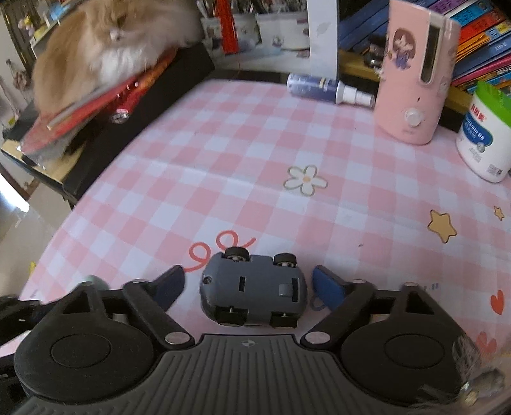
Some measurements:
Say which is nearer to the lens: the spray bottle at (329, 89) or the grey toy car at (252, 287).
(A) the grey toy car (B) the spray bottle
(A) the grey toy car

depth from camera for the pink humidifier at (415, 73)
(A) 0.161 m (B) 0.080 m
(A) 0.161 m

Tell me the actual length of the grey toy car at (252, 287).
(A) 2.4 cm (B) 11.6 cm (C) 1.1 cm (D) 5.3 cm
(D) 5.3 cm

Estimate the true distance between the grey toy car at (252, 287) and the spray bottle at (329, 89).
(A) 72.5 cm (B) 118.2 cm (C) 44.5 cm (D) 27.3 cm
(D) 27.3 cm

